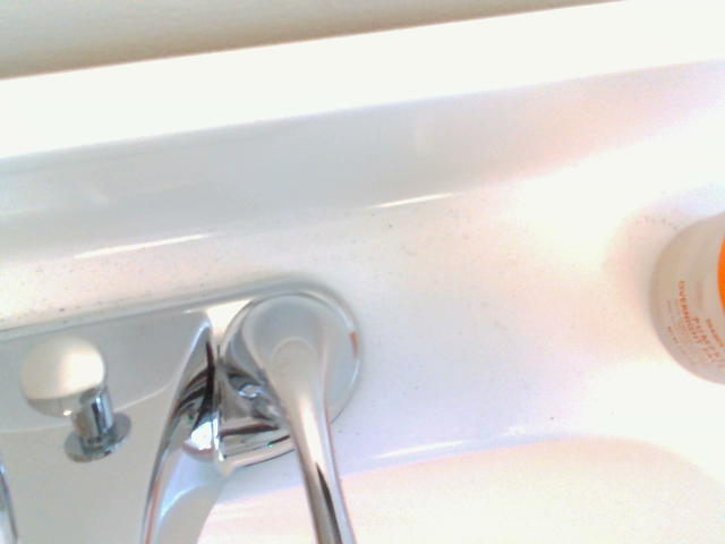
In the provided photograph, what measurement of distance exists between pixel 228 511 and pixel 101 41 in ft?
0.498

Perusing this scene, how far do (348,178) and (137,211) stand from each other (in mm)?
66

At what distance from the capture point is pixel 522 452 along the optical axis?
21.8 cm

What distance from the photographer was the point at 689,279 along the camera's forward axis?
20.9cm

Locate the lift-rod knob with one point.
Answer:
(65, 376)

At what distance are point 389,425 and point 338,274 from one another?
5.0 cm

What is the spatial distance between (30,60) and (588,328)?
19.8 centimetres

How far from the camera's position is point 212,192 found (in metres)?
0.214

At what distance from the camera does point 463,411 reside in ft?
0.712

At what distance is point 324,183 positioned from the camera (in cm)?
22.0

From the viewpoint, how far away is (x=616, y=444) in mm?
222

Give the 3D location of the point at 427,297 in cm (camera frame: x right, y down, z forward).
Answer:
(2.1, 1.0, 22.1)

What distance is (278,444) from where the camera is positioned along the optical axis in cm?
20.0

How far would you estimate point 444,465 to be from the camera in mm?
214

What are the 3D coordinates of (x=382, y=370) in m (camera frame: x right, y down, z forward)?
(0.006, 0.033, 0.216)

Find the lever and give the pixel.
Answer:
(296, 392)
